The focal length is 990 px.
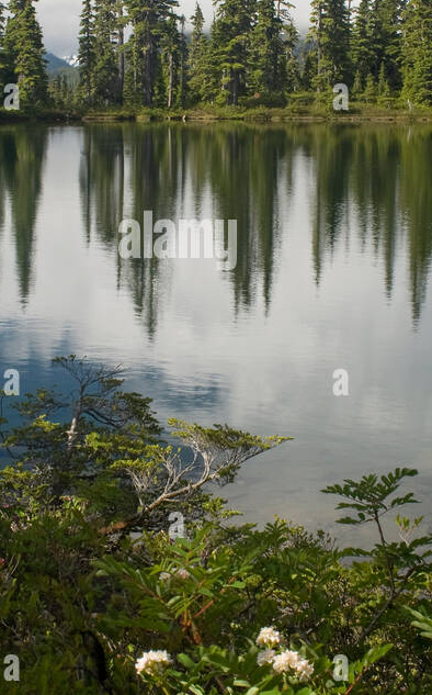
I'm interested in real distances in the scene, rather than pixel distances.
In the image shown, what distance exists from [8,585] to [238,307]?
15012mm

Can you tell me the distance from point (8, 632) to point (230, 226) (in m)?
26.0

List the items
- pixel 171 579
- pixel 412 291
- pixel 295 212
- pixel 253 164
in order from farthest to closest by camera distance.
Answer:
pixel 253 164 > pixel 295 212 > pixel 412 291 > pixel 171 579

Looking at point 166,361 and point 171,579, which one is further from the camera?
point 166,361

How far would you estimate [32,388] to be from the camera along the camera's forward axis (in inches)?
562

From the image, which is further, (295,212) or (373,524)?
(295,212)

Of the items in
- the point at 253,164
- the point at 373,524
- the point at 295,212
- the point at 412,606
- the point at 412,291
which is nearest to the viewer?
the point at 412,606

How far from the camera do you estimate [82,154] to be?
178 ft

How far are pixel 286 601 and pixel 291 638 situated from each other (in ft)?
1.71

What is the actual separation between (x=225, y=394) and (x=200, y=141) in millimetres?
51616

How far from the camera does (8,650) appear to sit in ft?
15.1

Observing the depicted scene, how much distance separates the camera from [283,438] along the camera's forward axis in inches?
444

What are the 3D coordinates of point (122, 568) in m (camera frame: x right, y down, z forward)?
(-0.32, 0.74, 3.36)

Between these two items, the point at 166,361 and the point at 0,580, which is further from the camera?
the point at 166,361

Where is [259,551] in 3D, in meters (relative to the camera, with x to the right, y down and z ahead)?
(0.21, 0.98, 4.83)

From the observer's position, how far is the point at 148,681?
3.48 m

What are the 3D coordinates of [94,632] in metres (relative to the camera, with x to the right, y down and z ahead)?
(-0.53, 1.24, 4.38)

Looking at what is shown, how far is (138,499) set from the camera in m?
9.05

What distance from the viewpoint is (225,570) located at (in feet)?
11.6

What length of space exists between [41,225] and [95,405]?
1857 centimetres

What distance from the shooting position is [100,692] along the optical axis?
3.81m

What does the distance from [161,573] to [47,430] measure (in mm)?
7610

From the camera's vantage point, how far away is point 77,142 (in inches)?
2526
